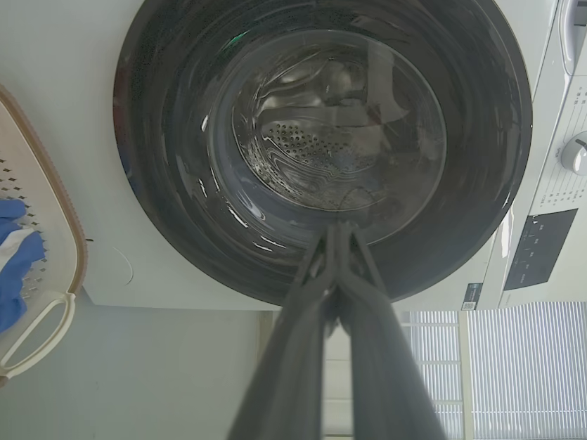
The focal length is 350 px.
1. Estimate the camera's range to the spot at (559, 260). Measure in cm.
52.1 cm
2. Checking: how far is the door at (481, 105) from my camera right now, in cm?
37.0 cm
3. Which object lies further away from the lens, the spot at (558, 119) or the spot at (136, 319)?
The spot at (136, 319)
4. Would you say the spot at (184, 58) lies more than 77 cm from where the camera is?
No
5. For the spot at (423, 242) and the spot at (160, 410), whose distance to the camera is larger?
The spot at (160, 410)
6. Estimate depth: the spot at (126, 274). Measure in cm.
64.9 cm
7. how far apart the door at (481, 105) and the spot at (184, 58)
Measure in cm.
34.0 cm
